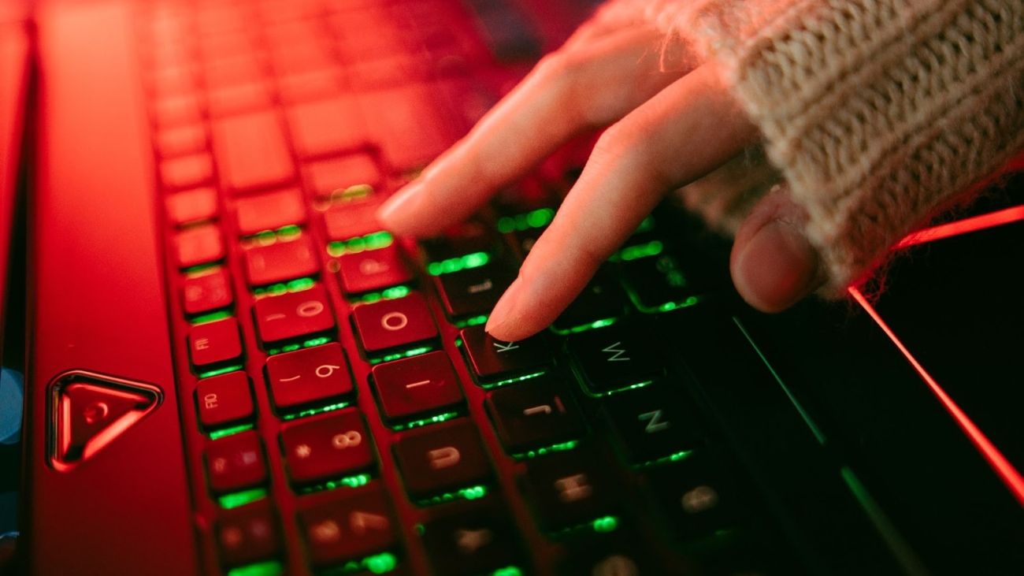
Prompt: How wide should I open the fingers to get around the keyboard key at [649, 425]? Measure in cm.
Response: I'd put it at 1.4 cm.

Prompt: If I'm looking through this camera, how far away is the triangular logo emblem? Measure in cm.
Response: Roughly 17.8 cm.

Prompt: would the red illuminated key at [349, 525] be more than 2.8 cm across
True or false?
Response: false

